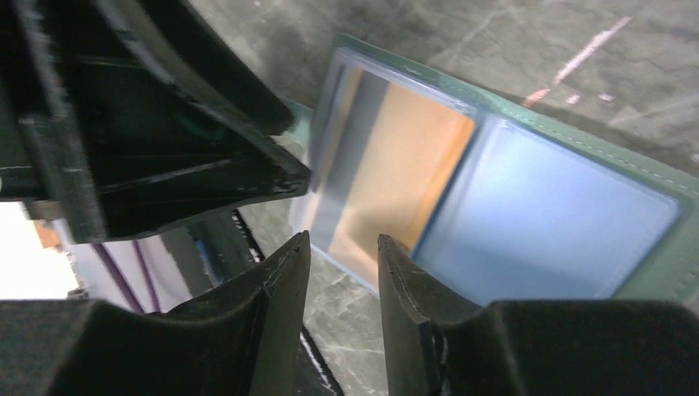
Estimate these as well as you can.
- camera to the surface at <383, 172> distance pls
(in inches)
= 5.9
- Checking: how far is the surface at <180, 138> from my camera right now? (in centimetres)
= 12.2
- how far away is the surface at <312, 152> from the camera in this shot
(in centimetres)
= 17.5
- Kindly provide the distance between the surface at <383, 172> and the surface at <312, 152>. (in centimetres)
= 4.2
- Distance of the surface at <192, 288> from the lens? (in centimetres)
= 32.2
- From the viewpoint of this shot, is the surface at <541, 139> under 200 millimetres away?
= Yes
